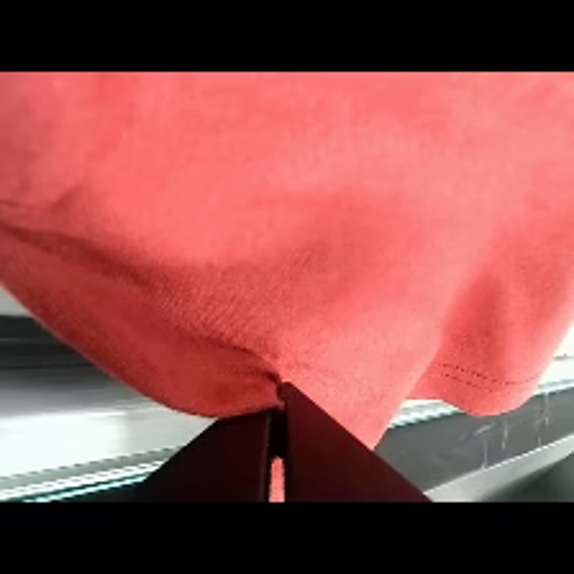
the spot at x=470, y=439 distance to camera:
0.346 m
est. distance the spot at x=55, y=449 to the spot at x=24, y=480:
0.017 m
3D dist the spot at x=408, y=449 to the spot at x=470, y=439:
0.050 m
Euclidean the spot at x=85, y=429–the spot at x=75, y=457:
0.017 m
